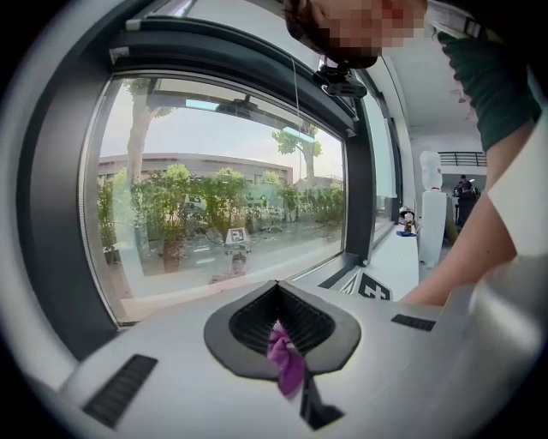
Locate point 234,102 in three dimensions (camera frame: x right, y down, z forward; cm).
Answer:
(-10.8, -30.1, 25.9)

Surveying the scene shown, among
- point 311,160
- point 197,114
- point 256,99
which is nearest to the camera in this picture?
point 197,114

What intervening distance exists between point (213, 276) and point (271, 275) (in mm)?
174

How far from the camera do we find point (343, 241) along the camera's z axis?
0.61 meters

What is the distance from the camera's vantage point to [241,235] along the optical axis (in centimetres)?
32.3

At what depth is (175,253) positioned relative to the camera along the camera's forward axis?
0.780 feet

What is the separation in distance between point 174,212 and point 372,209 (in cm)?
68.8

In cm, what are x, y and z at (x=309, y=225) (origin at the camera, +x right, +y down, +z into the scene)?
(12.3, 2.5, 46.7)

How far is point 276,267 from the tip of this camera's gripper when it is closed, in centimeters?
30.1

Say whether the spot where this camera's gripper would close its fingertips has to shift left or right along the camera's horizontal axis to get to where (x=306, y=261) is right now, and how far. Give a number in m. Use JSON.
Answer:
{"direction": "right", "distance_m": 0.111}

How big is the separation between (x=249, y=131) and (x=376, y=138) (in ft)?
4.49

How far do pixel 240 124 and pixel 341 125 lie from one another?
0.42 m

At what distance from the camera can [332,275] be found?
0.41 meters

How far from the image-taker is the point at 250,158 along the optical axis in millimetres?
314

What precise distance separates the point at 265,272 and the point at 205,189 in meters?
0.28

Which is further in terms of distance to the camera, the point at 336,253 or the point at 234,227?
the point at 336,253

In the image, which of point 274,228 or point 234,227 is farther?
point 274,228

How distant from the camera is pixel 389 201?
1349 millimetres

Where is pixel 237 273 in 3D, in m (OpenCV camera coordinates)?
(-0.103, 0.145, 0.324)

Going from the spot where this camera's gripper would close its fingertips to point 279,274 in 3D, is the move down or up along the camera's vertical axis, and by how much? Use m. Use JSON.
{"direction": "down", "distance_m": 0.128}

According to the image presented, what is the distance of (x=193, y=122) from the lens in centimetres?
21.9

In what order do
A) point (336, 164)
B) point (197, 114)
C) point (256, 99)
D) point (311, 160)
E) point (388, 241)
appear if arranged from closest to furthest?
point (197, 114) → point (256, 99) → point (311, 160) → point (336, 164) → point (388, 241)

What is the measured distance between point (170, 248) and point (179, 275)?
68mm

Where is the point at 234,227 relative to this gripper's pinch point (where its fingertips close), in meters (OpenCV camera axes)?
(-0.112, -0.032, 0.201)

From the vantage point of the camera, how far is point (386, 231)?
3.368 ft

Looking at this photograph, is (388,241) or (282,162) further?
(388,241)

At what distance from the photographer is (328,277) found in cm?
40.3
